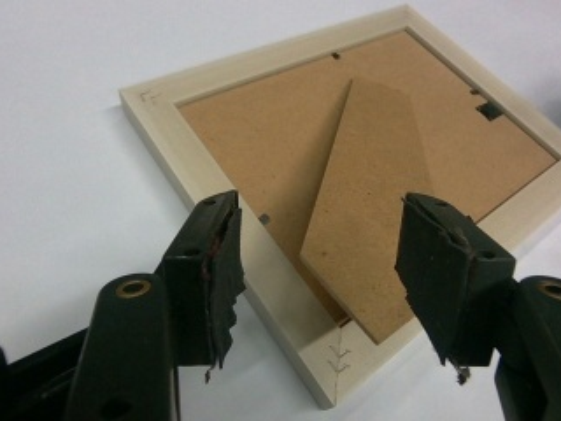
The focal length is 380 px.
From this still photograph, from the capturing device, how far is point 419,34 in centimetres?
30.1

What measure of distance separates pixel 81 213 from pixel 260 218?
0.093m

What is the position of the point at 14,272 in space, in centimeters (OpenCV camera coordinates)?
(-12.4, 2.9, 17.9)

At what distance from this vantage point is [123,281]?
7.2 cm

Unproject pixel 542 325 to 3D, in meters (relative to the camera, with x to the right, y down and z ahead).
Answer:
(0.042, 0.018, 0.060)

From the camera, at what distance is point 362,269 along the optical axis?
14.1cm

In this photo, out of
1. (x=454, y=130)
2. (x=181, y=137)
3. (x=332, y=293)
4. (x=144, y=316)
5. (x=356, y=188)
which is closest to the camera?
(x=144, y=316)

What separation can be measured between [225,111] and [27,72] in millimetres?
131

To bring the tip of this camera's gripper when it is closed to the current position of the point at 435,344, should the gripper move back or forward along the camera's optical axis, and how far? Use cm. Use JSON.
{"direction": "back", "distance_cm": 2.8}

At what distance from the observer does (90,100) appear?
239 millimetres

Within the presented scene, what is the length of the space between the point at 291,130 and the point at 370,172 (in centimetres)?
6.8

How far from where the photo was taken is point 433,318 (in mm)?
86

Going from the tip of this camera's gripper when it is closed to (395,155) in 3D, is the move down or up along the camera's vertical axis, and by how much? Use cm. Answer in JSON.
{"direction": "up", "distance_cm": 3.7}

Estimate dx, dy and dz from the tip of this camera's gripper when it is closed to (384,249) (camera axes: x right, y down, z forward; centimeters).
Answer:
(3.0, 0.8, 3.7)

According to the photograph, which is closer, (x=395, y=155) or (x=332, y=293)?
(x=332, y=293)

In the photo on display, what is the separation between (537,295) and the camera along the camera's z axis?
6.6cm

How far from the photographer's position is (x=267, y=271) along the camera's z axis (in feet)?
0.587

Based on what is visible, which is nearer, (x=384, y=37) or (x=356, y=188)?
(x=356, y=188)

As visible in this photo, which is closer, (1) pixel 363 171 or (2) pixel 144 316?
(2) pixel 144 316

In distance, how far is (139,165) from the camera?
219mm

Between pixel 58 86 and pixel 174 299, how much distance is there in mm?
225

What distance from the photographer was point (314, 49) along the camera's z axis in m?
0.270

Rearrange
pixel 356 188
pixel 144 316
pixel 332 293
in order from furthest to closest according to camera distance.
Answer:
pixel 356 188 → pixel 332 293 → pixel 144 316

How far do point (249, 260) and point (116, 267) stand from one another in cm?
6.6

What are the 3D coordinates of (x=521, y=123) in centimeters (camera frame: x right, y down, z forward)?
(17.0, -6.1, 26.5)

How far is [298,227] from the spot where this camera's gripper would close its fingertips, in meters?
0.087

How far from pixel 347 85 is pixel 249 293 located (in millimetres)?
161
